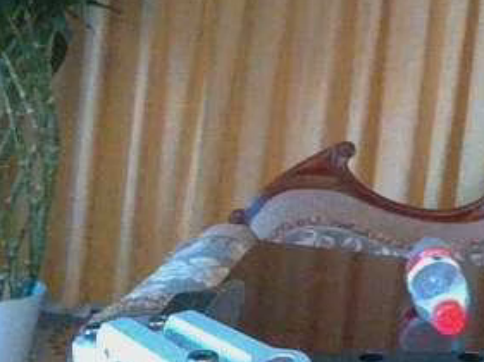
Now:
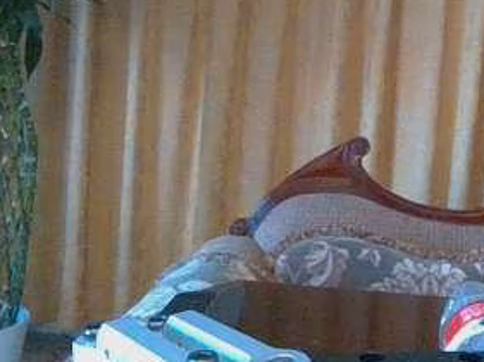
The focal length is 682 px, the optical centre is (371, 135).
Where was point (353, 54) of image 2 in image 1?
[343, 67]
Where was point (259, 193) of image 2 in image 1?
[254, 188]
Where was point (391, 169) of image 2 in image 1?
[374, 171]
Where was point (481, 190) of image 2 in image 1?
[453, 192]
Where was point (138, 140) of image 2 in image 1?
[144, 137]
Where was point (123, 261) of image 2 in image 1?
[124, 246]
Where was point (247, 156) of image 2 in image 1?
[242, 155]
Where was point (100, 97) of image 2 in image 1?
[111, 96]
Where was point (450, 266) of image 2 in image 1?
hidden
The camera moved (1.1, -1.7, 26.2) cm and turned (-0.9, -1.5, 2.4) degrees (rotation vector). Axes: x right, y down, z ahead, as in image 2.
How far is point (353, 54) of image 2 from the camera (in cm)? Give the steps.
Same point in image 1: (343, 67)
Lens distortion: small
Corrected for the turn = (343, 67) rotated by (0.9, 1.5, -2.4) degrees = (358, 57)
Disparity in x = 358 - 353 = 5 px, too small to triangulate
Estimated depth: about 245.4 cm
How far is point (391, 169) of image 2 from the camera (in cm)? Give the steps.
Same point in image 1: (374, 171)
Lens distortion: small
Corrected for the turn = (374, 171) rotated by (0.9, 1.5, -2.4) degrees = (393, 160)
Disparity in y = 160 - 169 = -9 px, too small to triangulate
Estimated depth: about 250.4 cm
